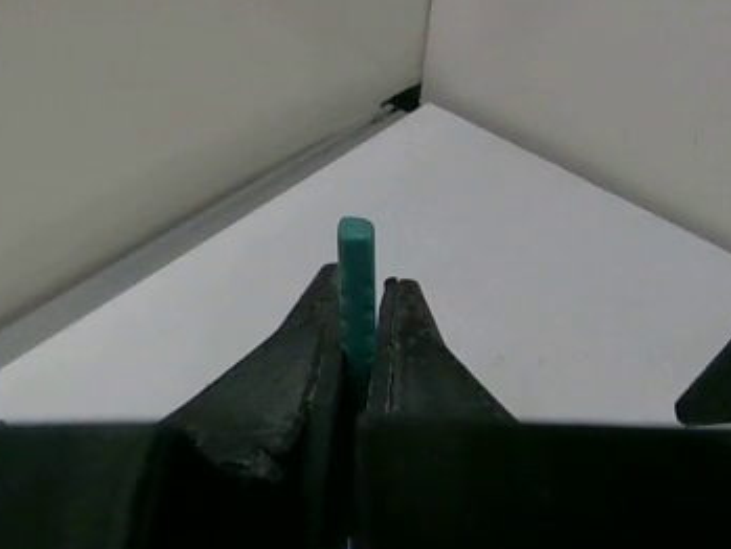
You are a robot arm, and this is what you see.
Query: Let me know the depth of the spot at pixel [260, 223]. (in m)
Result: roughly 0.84 m
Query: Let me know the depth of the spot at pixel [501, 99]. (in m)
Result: roughly 0.96 m
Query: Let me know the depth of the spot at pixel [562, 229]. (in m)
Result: roughly 0.86 m
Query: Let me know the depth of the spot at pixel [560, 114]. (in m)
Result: roughly 0.91 m
